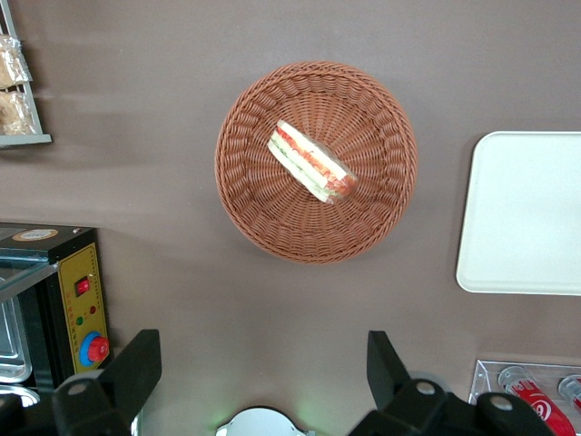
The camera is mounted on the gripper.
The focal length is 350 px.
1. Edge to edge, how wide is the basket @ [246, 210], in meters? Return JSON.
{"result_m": 0.289}
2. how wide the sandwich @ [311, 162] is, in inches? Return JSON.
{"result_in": 2.3}
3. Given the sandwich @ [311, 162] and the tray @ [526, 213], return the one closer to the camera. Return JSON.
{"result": "sandwich"}
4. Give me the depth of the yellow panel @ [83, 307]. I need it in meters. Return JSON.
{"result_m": 0.601}
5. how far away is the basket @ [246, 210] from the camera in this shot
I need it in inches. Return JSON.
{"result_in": 22.0}
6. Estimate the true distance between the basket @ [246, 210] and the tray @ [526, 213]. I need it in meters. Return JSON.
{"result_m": 0.447}
